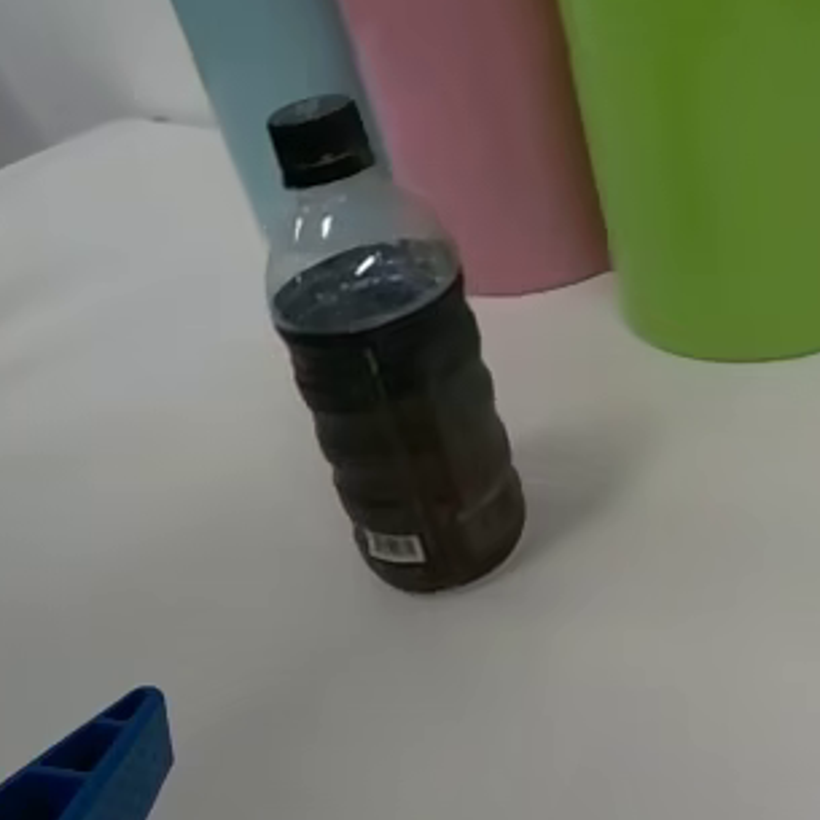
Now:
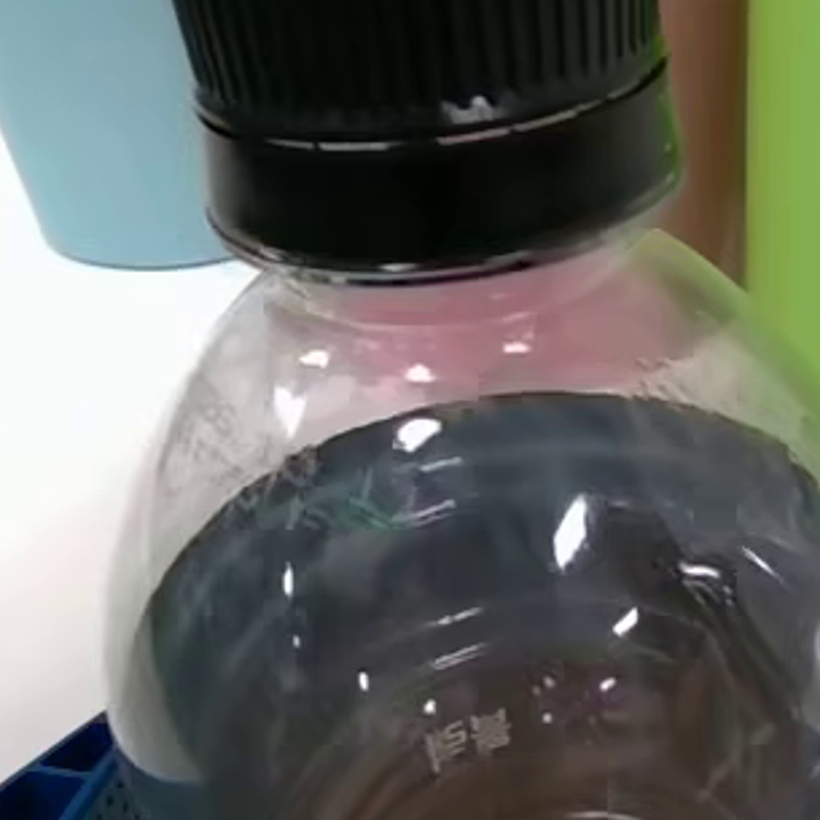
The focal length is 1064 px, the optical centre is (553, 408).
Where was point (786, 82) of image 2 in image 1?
[587, 128]
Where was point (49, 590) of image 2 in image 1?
[262, 391]
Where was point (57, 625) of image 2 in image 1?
[265, 404]
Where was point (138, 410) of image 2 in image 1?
hidden
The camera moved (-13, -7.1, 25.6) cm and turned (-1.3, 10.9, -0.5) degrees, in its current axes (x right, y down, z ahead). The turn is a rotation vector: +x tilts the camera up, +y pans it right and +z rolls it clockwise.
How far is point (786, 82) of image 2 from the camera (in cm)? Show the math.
In image 1: (587, 128)
Lens distortion: small
With the camera's turn undone = (587, 128) rotated by (1.3, -10.9, 0.5) degrees = (385, 98)
Shift in x = 385 - 786 = -401 px
Pixels from centre = 385 - 553 = -168 px
Depth = (focal length * move right - pixels from centre * move ahead) / shift = (1064 * (-13) - (-168) * 25.6) / (-401) = (-13832 - (-4300.8)) / (-401) = -9531.2 / (-401) = 23.8 cm
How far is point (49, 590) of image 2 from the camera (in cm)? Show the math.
In image 1: (262, 391)
Lens distortion: small
With the camera's turn undone = (262, 391) rotated by (1.3, -10.9, 0.5) degrees = (30, 361)
Shift in y = 361 - 590 = -229 px
Pixels from centre = 361 - 408 = -47 px
Depth = (focal length * move down - pixels from centre * move ahead) / shift = (1064 * (-7.1) - (-47) * 25.6) / (-229) = (-7554.4 - (-1203.2)) / (-229) = -6351.2 / (-229) = 27.7 cm
